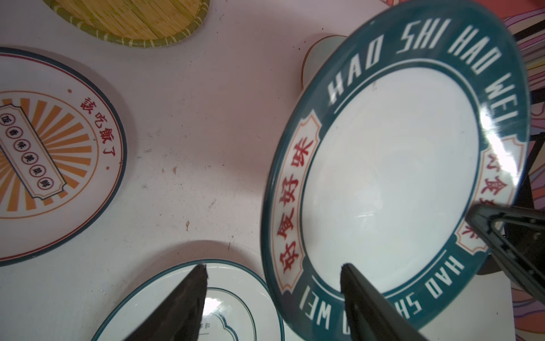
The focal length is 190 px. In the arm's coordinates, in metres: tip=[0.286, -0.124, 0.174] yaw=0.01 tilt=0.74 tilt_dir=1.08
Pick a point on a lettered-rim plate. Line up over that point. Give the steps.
Lettered-rim plate: at (316, 317)
Going straight down, the gripper lands at: (273, 275)
Error right in the picture ≈ 0.032 m
Error up in the picture ≈ -0.028 m
Picture right, in the arm's axes = (cos(yaw), sin(yaw)) = (cos(0.01), sin(0.01)) = (1.000, 0.010)
Picture up, in the arm's axes = (-sin(yaw), cos(yaw)) = (-0.010, 1.000)
Move = error right · picture right + error up · picture up = 0.032 · (1.000, 0.010) + (-0.028) · (-0.010, 1.000) = (0.032, -0.028) m
Goal = tip + move = (0.286, -0.124) + (0.032, -0.028) = (0.318, -0.152) m
Distance to move = √(0.032² + (-0.028)²) = 0.043 m
Lined up before the move (within 0.02 m)? 0.043 ≥ 0.02, so no
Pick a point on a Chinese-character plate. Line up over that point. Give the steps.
Chinese-character plate: at (63, 155)
Going straight down, the gripper lands at: (273, 275)
Error right in the picture ≈ -0.157 m
Error up in the picture ≈ 0.078 m
Picture right, in the arm's axes = (cos(yaw), sin(yaw)) = (cos(0.01), sin(0.01)) = (1.000, 0.010)
Picture up, in the arm's axes = (-sin(yaw), cos(yaw)) = (-0.010, 1.000)
Move = error right · picture right + error up · picture up = -0.157 · (1.000, 0.010) + 0.078 · (-0.010, 1.000) = (-0.158, 0.076) m
Goal = tip + move = (0.286, -0.124) + (-0.158, 0.076) = (0.128, -0.048) m
Distance to move = √((-0.158)² + 0.076²) = 0.175 m
Lined up before the move (within 0.02 m)? 0.175 ≥ 0.02, so no
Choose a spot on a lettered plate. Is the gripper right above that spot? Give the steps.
Lettered plate: at (241, 315)
Going straight down, the gripper lands at: (273, 275)
Error right in the picture ≈ 0.026 m (measured in the arm's xy plane; from this camera angle, the point appears left of the landing spot)
Error up in the picture ≈ -0.093 m
Picture right, in the arm's axes = (cos(yaw), sin(yaw)) = (cos(0.01), sin(0.01)) = (1.000, 0.010)
Picture up, in the arm's axes = (-sin(yaw), cos(yaw)) = (-0.010, 1.000)
Move = error right · picture right + error up · picture up = 0.026 · (1.000, 0.010) + (-0.093) · (-0.010, 1.000) = (0.027, -0.093) m
Goal = tip + move = (0.286, -0.124) + (0.027, -0.093) = (0.313, -0.217) m
Distance to move = √(0.027² + (-0.093)²) = 0.097 m
Lined up (within 0.02 m)? 0.097 ≥ 0.02, so no
